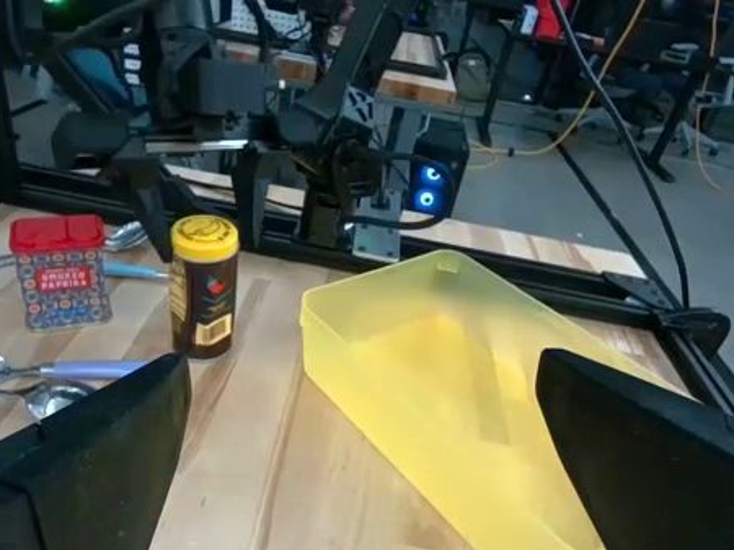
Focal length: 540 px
**To line up the gripper with the lid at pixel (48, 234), which way, right or left, should the lid be moved in the camera's view?**
right

**A speaker who always confuses left and right asks for 'the right one' of the yellow-lidded jar and the lid in this picture. Which do they actually want, the yellow-lidded jar or the lid?**
the lid

